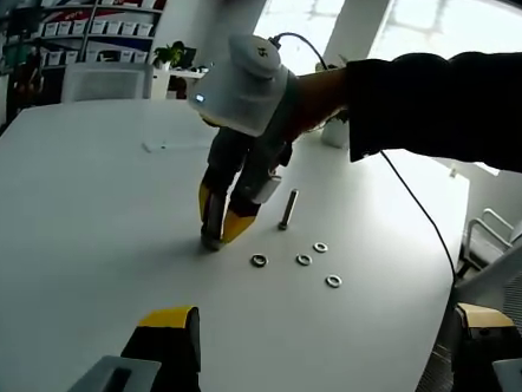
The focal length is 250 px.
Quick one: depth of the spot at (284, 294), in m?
0.249
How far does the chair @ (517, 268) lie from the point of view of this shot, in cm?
18.8
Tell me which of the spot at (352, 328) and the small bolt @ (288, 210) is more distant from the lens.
small bolt @ (288, 210)
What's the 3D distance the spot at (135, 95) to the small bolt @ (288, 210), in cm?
100.6
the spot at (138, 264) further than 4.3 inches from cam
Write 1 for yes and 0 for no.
1
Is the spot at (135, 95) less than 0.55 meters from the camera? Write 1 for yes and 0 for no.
0
